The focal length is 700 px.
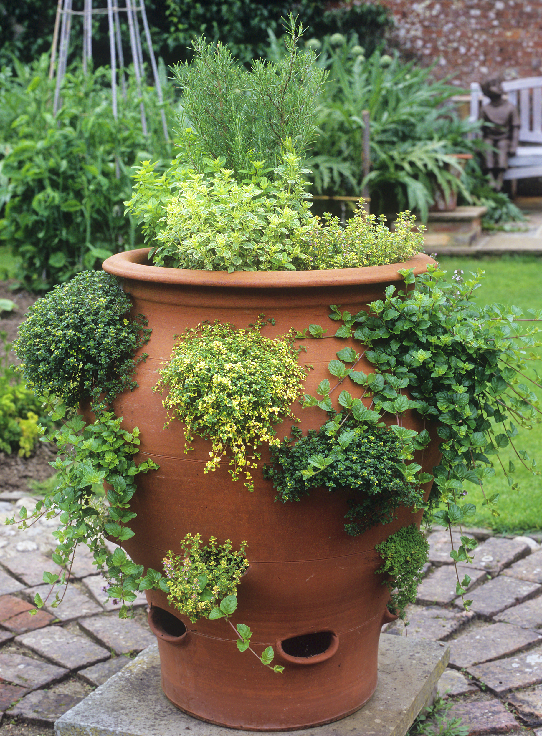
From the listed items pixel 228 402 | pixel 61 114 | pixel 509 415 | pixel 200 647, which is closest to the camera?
pixel 228 402

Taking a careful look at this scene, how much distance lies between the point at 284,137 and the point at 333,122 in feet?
16.7

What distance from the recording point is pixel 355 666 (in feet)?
5.78

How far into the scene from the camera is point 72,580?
272 cm

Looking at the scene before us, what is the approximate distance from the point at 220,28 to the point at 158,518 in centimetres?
943

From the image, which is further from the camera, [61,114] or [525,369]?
[61,114]

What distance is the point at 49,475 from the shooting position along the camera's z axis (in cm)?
344

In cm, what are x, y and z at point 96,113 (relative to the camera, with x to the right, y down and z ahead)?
(-121, -177, 483)

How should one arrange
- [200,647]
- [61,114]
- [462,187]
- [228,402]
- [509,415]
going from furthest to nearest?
[462,187], [61,114], [509,415], [200,647], [228,402]

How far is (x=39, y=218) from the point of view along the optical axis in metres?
4.60

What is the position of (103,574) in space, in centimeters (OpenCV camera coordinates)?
(-43, 53, 177)

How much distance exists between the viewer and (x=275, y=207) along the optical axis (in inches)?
66.1

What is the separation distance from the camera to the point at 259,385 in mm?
1414

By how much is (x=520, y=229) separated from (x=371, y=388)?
6661 millimetres

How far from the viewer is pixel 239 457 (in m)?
1.42

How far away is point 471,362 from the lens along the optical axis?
160cm

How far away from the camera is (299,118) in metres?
1.75

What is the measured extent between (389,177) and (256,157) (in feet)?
15.7

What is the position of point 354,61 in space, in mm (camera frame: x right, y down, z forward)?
(998, -3659, 8328)

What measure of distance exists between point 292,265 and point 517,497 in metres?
2.01

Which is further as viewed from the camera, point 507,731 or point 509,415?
point 509,415

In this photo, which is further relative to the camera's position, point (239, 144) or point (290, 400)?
point (239, 144)

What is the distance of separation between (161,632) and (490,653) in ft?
3.67
